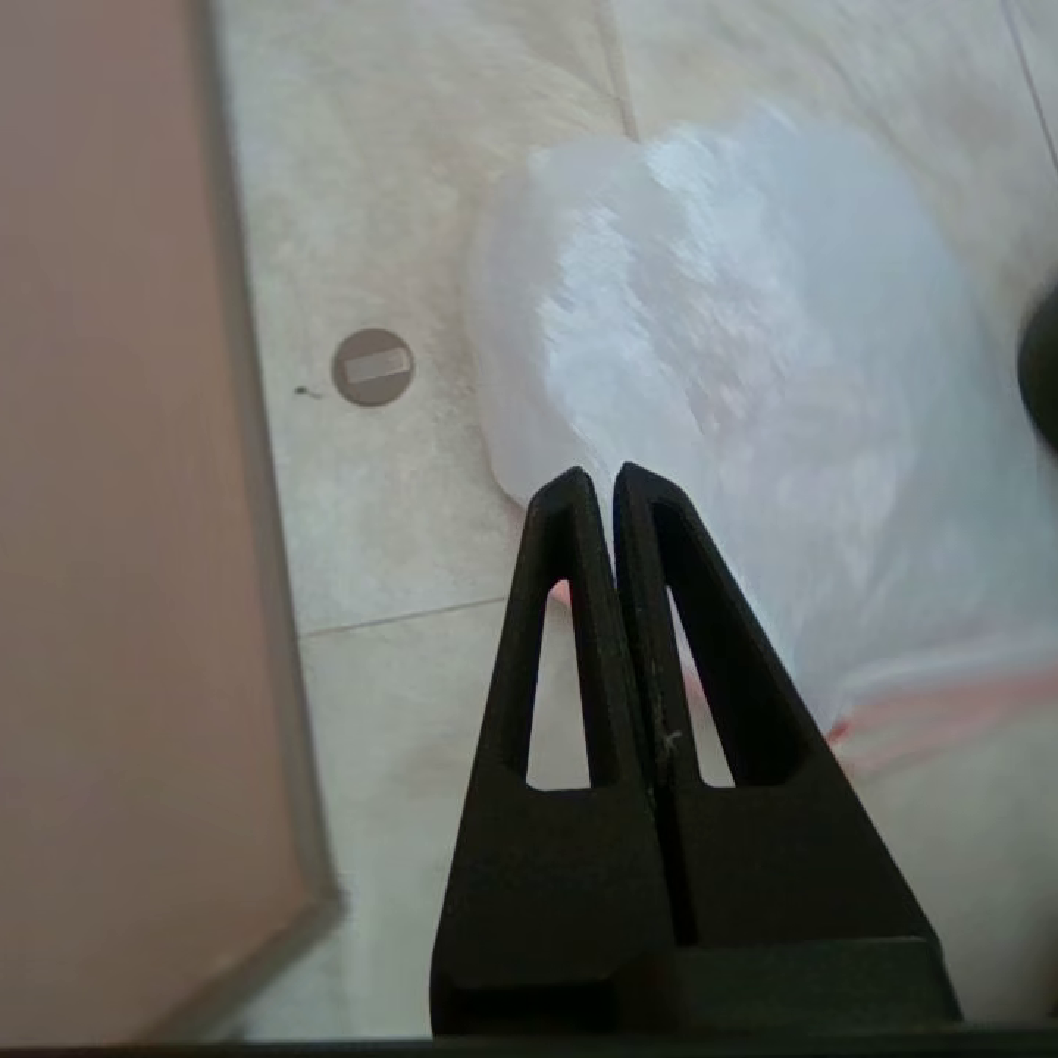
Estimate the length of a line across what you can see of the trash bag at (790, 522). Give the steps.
Actual size ~ 38.2 cm
Edge pixels: (644, 142), (870, 727)
Apparent size = sqrt((870 - 644)**2 + (727 - 142)**2) = 627 px
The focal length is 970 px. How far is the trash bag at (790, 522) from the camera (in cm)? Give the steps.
Depth = focal length * actual size / apparent size = 970 * 38.2 / 627 = 59.1 cm
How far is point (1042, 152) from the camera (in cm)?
73.9
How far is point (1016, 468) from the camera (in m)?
0.62
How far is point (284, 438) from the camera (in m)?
0.69
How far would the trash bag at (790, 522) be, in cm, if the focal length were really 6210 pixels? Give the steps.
Depth = focal length * actual size / apparent size = 6210 * 38.2 / 627 = 378.3 cm
